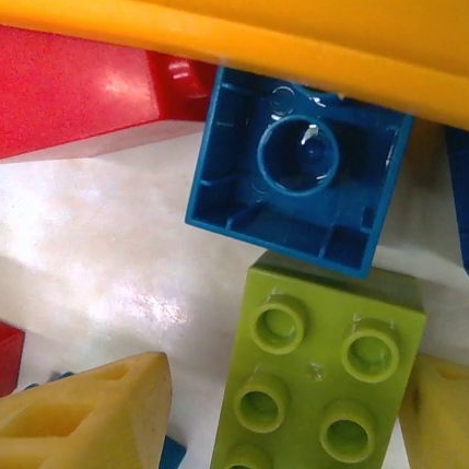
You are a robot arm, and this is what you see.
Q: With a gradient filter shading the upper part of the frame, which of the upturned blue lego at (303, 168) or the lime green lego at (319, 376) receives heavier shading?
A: the upturned blue lego
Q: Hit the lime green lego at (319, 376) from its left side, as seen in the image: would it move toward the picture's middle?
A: no
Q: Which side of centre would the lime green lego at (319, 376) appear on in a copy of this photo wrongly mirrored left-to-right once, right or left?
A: left
